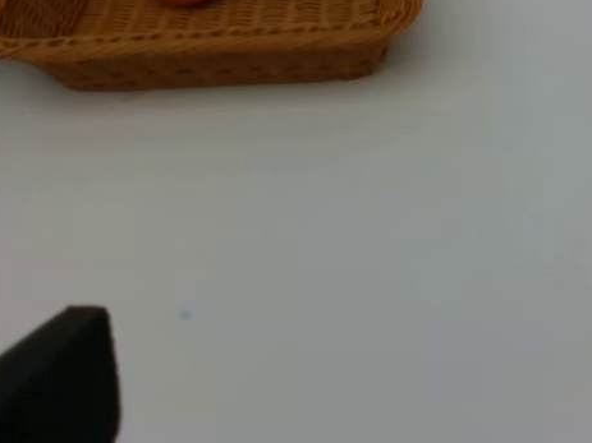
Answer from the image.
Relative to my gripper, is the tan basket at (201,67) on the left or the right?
left
